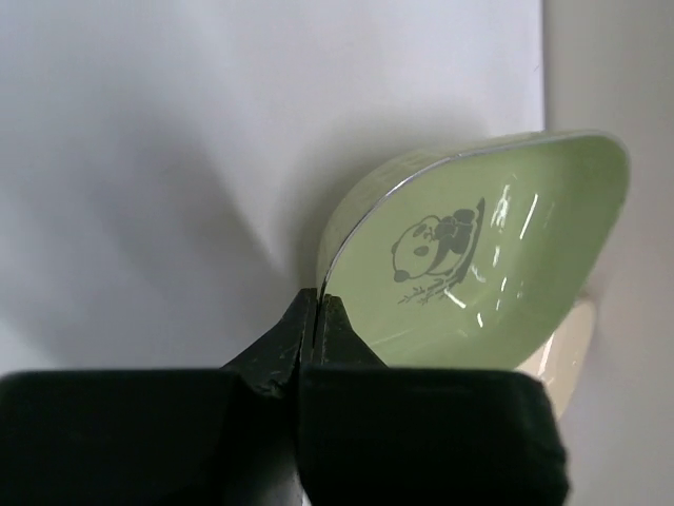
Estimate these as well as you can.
Of the spot at pixel (158, 306) and the spot at pixel (606, 109), which is a longer way from the camera?
Answer:
spot at pixel (606, 109)
What depth does the camera see the spot at pixel (266, 325) at? Measure in cm. Just the number.
Answer:
17.6
Does the spot at pixel (576, 272) fall at a range of less than 8.3cm from the camera?
Answer:
Nope.
Find the distance between the spot at pixel (520, 75) and the camera. Measure in cm. Just the number.
Answer:
22.6
How far off is the spot at pixel (266, 325) from the spot at pixel (291, 69)? Measure in cm. Just the number.
Answer:
10.1
